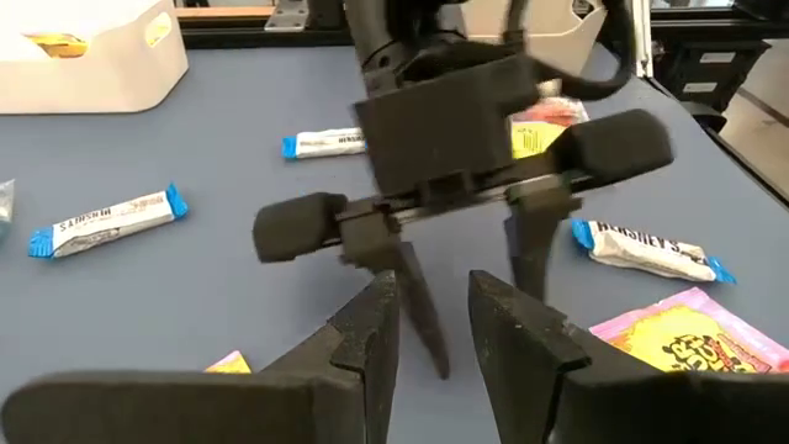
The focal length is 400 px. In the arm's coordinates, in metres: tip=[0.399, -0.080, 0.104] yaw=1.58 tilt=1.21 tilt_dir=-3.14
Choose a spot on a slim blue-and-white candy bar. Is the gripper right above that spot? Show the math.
Slim blue-and-white candy bar: at (102, 226)
Where the gripper would land: below the image
Error right in the image ≈ -0.205 m
Error up in the image ≈ 0.127 m
Image right, in the arm's axes = (cos(yaw), sin(yaw)) = (cos(1.58), sin(1.58)) = (-0.009, 1.000)
Image up, in the arm's axes = (-sin(yaw), cos(yaw)) = (-1.000, -0.009)
Move = error right * image right + error up * image up = -0.205 * (-0.009, 1.000) + 0.127 * (-1.000, -0.009) = (-0.125, -0.206) m
Goal = tip + move = (0.399, -0.080) + (-0.125, -0.206) = (0.274, -0.286) m
Length of the move = sqrt((-0.125)^2 + (-0.206)^2) = 0.241 m
Lined up (within 0.02 m)? 0.241 >= 0.02, so no
